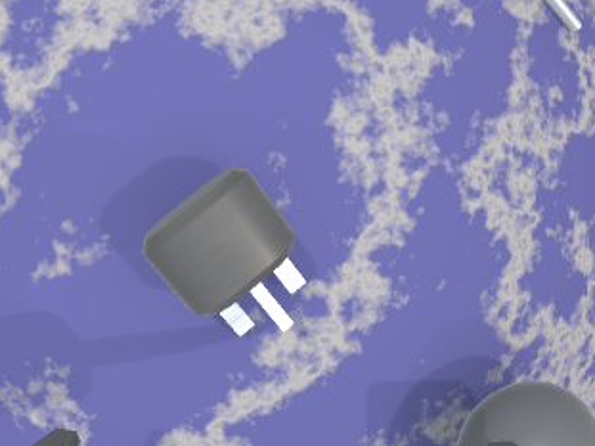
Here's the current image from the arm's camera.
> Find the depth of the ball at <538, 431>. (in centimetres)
It's roughly 14 centimetres from the lens.
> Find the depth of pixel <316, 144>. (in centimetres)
It's roughly 16 centimetres from the lens.
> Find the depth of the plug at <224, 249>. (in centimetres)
It's roughly 12 centimetres from the lens.
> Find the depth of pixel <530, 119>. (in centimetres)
It's roughly 19 centimetres from the lens.
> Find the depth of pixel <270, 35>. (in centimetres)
It's roughly 15 centimetres from the lens.
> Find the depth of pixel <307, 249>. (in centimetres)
It's roughly 16 centimetres from the lens.
